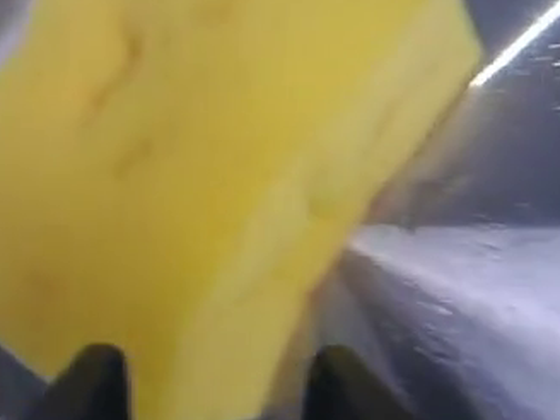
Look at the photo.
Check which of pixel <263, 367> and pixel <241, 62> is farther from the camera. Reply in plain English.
Of pixel <263, 367> and pixel <241, 62>, the one farther from the camera is pixel <263, 367>.
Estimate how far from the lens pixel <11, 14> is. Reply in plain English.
From where the picture was taken, pixel <11, 14> is about 0.276 metres away.
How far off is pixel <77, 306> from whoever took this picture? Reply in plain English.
Pixel <77, 306> is at a depth of 0.186 metres.
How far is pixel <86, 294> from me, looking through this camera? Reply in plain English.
From the viewpoint of this photo, pixel <86, 294> is 0.186 metres away.
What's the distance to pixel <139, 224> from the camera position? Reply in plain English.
Pixel <139, 224> sits 0.185 metres from the camera.
